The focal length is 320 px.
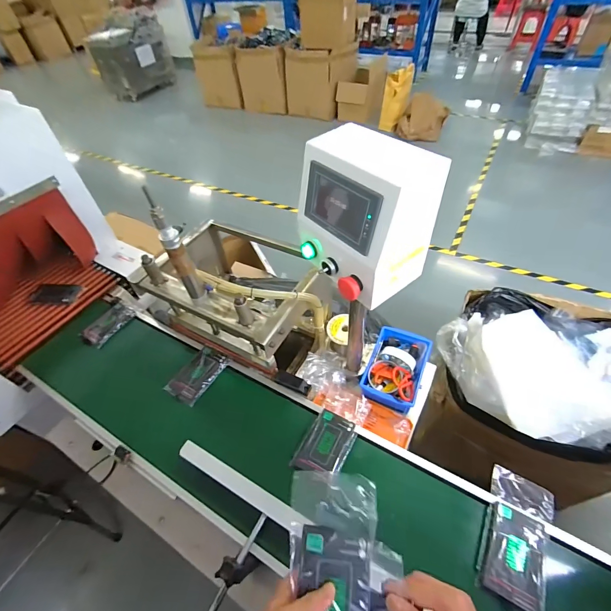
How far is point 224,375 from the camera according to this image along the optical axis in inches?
32.92

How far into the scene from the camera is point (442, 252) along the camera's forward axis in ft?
7.10

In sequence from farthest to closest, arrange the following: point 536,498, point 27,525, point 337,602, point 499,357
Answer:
point 27,525
point 499,357
point 536,498
point 337,602

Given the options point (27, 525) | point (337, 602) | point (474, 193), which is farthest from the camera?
point (474, 193)

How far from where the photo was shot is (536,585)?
503 millimetres

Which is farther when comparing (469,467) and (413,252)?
(469,467)

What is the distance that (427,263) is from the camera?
2234 mm

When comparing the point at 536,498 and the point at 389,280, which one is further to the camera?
the point at 536,498

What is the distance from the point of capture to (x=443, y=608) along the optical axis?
0.33m

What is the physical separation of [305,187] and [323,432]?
487 millimetres

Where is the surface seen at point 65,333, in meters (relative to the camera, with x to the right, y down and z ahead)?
(-0.717, 0.083, 0.967)

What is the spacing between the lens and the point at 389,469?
71.7cm

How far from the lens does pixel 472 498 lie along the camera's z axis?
1.982ft

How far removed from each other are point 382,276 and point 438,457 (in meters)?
0.92

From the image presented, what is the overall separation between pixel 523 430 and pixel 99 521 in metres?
1.48

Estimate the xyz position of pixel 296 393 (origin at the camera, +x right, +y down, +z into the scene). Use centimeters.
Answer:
(-2.0, 20.8, 76.4)

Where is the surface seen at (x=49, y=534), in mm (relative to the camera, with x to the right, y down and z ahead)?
(-920, 824, 1167)

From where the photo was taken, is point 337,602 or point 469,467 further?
point 469,467

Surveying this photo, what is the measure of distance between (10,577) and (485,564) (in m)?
1.48

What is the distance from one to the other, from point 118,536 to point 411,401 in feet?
4.04

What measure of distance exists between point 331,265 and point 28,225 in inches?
36.43

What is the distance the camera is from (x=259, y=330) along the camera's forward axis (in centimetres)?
64.1

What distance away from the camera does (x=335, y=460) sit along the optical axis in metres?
0.65
